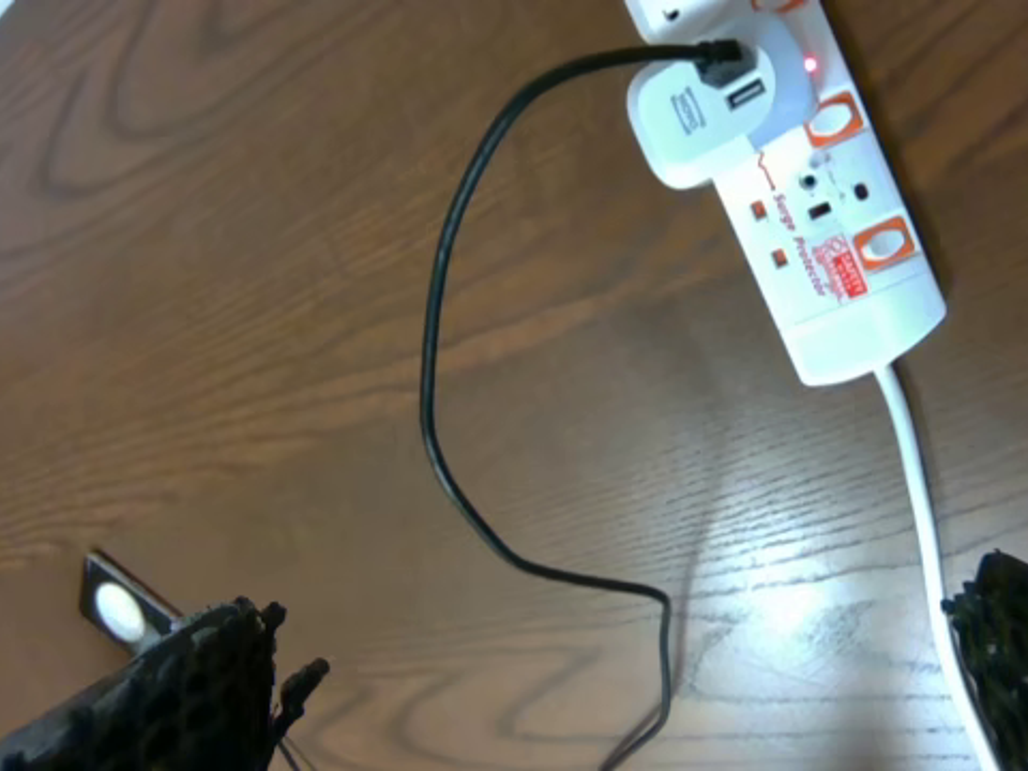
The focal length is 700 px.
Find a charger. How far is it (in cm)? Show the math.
Position in the image: (714, 108)
Opposite edges: (641, 144), (802, 56)
Apparent size = √((802 - 641)² + (144 - 56)²) = 183 px
Physical size ≈ 6.6 cm
Distance from the camera = focal length · physical size / apparent size = 700 · 6.6 / 183 = 25.2 cm
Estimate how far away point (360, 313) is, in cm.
41.9
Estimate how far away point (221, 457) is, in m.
0.499
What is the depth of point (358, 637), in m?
0.493
